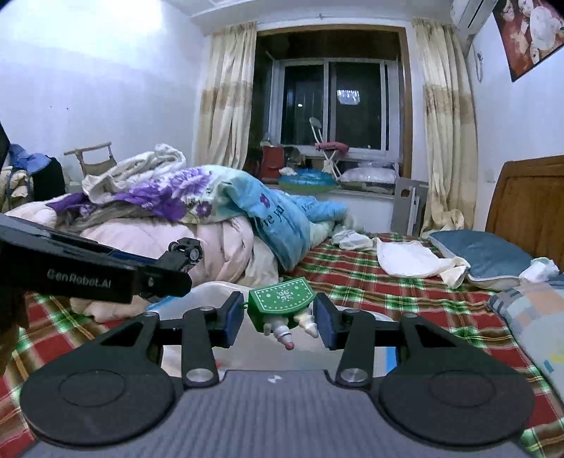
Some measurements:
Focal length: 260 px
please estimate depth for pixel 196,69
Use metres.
2.142m
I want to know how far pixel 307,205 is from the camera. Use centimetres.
127.1cm
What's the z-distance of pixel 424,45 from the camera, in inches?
57.2in
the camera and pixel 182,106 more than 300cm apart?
no
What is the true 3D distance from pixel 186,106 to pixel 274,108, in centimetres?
97.4cm
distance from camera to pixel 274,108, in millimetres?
2655mm
